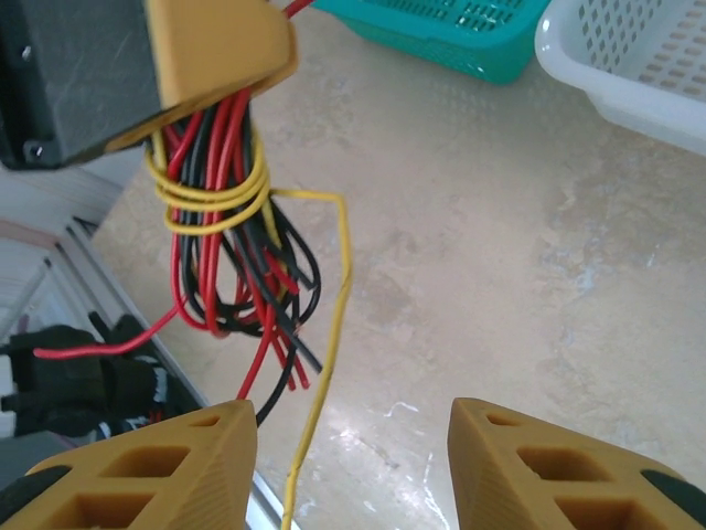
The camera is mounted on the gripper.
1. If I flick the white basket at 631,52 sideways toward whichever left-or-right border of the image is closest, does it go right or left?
Right.
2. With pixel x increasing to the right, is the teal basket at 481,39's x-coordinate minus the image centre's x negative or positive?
Positive.
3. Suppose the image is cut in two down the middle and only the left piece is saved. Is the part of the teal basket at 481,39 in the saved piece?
No.
